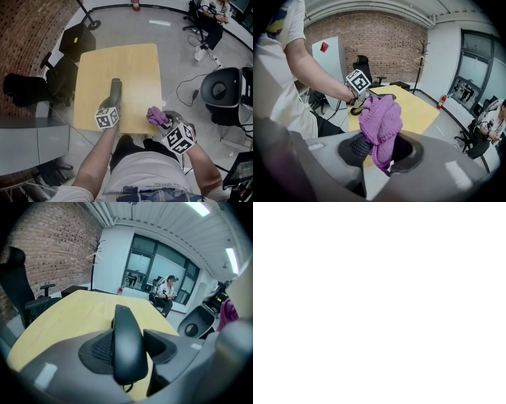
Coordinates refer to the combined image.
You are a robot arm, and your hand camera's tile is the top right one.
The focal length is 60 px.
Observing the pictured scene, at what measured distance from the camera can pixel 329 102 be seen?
114.7 cm

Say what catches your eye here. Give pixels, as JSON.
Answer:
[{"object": "cloth", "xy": [381, 122]}]

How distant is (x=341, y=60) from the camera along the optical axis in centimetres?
88.9

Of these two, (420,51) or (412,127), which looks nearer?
(412,127)

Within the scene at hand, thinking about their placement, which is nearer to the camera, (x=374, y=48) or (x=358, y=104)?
(x=358, y=104)

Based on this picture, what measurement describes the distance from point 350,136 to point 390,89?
628 mm

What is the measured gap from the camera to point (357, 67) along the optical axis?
38.94 inches

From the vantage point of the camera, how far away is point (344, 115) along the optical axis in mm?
1234

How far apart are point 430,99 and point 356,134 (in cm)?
258.5

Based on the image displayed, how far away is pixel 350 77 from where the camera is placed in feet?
0.692

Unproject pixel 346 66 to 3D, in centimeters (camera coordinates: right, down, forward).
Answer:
(-92.1, -86.9, 132.4)

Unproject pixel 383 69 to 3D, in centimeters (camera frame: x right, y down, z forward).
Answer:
(5.7, -88.2, 168.1)

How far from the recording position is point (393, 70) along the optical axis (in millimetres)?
1760

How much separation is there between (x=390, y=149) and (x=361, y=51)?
1.837 m

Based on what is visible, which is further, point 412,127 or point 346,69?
point 346,69

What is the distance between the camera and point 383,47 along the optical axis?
4.276ft

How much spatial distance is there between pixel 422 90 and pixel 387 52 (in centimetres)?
198.2

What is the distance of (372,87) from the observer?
0.944m
